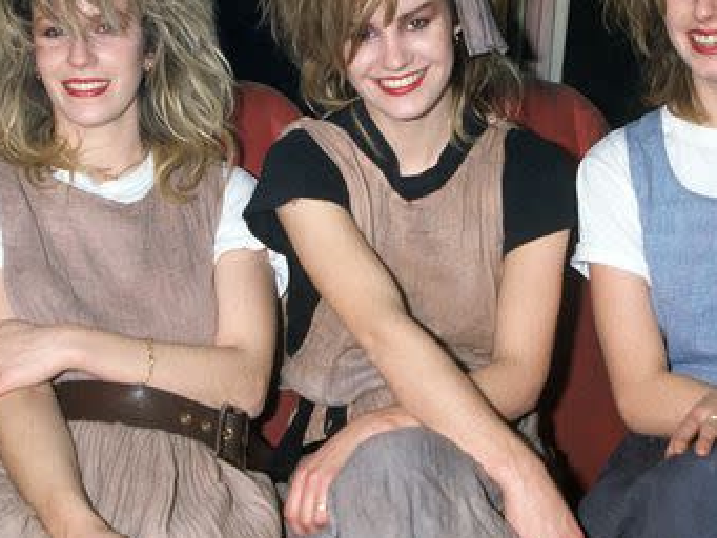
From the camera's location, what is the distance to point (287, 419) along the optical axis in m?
2.60

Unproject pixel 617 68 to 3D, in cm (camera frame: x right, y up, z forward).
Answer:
(64, 50, 340)

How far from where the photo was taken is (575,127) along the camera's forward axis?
2.67 metres

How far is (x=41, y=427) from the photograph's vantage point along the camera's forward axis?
2084mm

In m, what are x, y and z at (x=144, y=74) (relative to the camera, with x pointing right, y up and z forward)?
(-0.37, 0.34, 2.43)

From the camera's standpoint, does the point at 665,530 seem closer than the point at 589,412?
Yes

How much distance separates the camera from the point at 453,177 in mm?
2301

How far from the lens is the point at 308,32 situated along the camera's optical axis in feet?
7.45

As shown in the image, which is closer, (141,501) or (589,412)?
(141,501)

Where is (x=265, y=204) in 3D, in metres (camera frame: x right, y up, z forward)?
(-0.15, 0.10, 2.24)

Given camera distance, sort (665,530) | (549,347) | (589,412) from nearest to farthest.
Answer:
(665,530), (549,347), (589,412)

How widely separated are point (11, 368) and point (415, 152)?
74 centimetres

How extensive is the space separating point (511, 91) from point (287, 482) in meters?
0.79

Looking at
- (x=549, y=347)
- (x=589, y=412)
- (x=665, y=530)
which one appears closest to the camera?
(x=665, y=530)

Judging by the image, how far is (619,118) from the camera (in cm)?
340

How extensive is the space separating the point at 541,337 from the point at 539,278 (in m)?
0.10

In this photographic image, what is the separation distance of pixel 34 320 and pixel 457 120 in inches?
30.1

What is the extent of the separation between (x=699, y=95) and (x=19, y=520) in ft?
4.24

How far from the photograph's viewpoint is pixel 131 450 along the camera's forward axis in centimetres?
217

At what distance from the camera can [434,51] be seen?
2.22 metres

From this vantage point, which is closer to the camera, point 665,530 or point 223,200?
point 665,530

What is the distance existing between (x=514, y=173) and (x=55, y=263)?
76cm

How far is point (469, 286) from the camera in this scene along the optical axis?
7.52 ft
